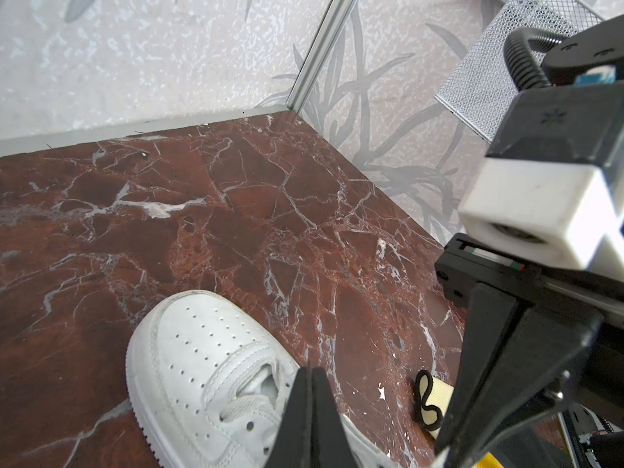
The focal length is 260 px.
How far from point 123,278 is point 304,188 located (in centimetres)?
28.6

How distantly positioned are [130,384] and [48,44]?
0.289m

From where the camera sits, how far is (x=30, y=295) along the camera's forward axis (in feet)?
0.589

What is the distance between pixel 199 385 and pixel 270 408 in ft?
0.135

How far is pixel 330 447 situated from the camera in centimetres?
6.1

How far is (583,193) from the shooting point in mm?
69

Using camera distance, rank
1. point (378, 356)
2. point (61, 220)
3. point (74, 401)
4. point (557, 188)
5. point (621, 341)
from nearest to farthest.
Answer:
1. point (557, 188)
2. point (621, 341)
3. point (74, 401)
4. point (61, 220)
5. point (378, 356)

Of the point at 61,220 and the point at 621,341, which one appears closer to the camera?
the point at 621,341

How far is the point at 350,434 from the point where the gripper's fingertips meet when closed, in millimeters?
66

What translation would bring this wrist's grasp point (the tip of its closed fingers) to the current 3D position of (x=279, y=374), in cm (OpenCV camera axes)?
(-1.9, 3.0, 6.8)

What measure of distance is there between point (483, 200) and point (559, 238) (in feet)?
0.071

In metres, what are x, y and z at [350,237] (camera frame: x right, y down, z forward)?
(0.062, 0.005, 0.425)

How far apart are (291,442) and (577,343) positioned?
12.0 cm

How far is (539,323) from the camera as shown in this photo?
4.56 inches

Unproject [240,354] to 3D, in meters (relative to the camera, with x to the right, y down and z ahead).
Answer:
(-0.044, 0.069, 0.161)

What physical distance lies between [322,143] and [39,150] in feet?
1.515

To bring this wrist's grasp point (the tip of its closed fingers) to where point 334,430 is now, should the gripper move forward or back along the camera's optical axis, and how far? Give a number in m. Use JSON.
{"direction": "back", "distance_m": 0.029}

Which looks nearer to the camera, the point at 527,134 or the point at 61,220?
the point at 527,134

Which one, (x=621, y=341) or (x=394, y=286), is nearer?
(x=621, y=341)

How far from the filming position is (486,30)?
0.452 m

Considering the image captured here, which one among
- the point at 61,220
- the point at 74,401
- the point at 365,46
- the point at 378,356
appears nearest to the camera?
the point at 74,401

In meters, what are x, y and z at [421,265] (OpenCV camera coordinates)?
(0.205, 0.055, 0.493)

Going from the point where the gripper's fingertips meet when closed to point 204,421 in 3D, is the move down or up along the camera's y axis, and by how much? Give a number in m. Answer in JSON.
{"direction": "down", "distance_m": 0.041}

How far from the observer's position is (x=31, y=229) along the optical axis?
7.97 inches

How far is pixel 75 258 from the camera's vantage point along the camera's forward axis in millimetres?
207

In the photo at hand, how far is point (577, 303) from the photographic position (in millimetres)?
115

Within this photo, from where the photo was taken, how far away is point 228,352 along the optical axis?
16.2cm
